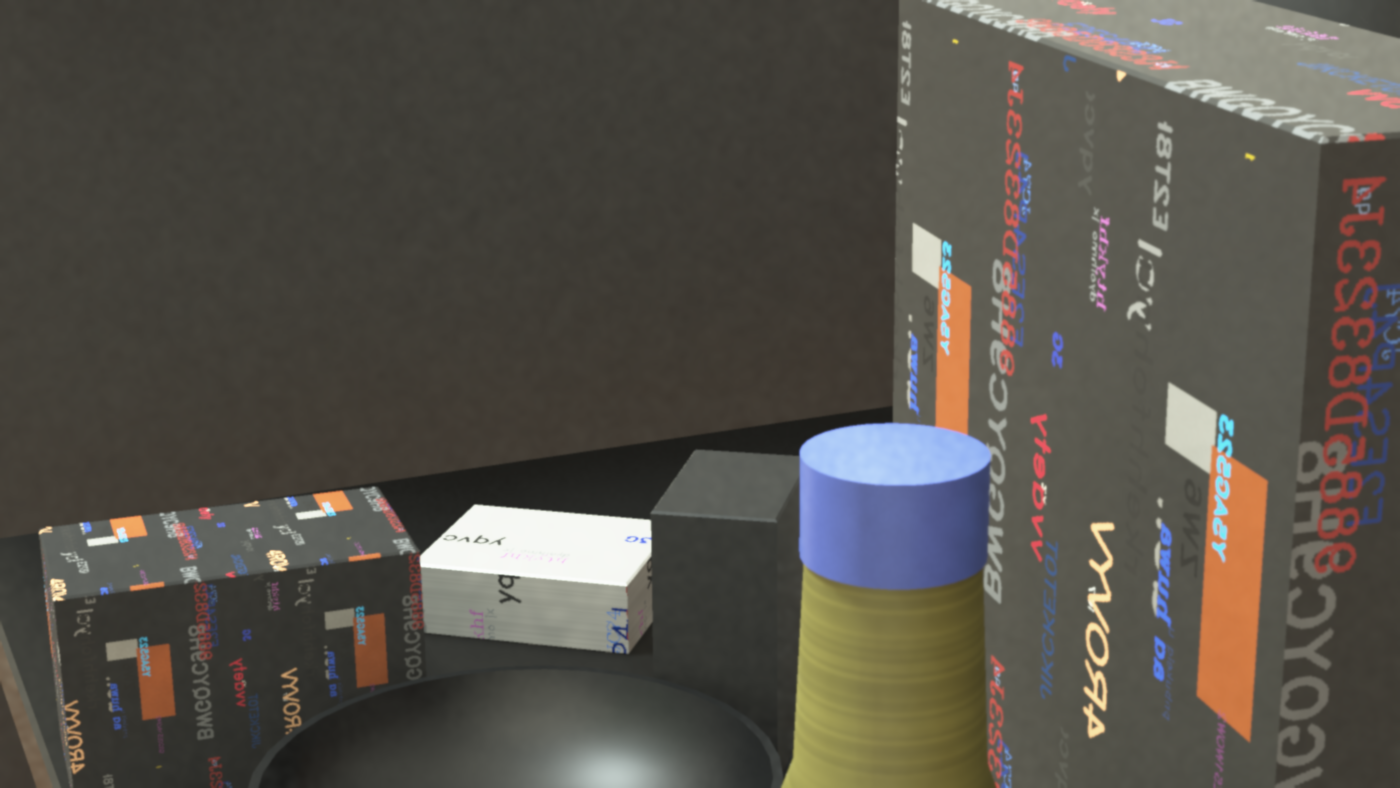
**is the camera less than 200 cm away from the box seen at (731, 585)**
Yes.

**What's the z-distance of the spot at (117, 312) from the camera? (in cm)**
It's about 107.3 cm away.

**How far does the camera sit from the spot at (784, 149)? (in cm)**
Roughly 119.1 cm.

